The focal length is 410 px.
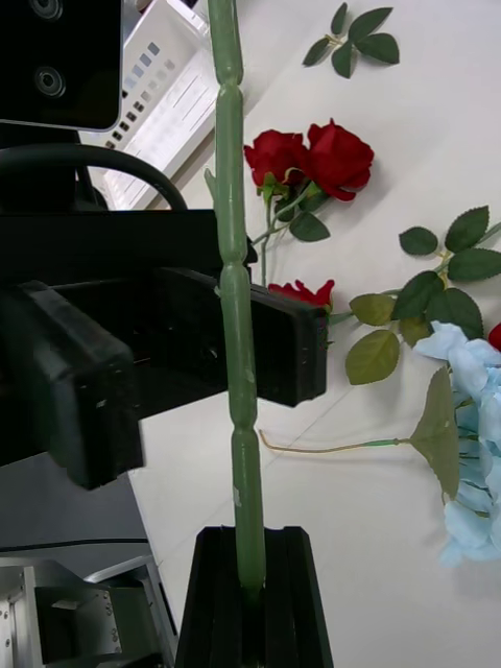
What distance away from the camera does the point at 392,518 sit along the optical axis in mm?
356

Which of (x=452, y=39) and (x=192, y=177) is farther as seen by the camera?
(x=192, y=177)

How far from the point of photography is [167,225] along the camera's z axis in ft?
0.418

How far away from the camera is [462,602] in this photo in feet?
1.014

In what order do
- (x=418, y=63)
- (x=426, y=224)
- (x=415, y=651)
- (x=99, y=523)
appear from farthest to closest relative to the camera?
(x=99, y=523) → (x=418, y=63) → (x=426, y=224) → (x=415, y=651)

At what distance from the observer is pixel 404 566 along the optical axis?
0.340 metres

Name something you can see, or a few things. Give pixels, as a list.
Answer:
- green stem (235, 283)

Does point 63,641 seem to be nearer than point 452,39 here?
No

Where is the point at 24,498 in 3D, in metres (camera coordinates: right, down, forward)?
(-1.157, 0.855, 2.130)

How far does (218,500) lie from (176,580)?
0.360ft

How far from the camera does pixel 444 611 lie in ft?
1.033

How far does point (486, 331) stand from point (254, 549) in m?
0.345

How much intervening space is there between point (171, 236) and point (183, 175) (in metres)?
0.648

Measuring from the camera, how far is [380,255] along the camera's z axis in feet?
1.429

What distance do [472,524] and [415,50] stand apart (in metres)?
0.512

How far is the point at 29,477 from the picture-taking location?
215.1 cm

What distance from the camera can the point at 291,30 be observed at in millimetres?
643

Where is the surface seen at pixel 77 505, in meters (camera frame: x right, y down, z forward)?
(-0.754, 0.766, 1.833)
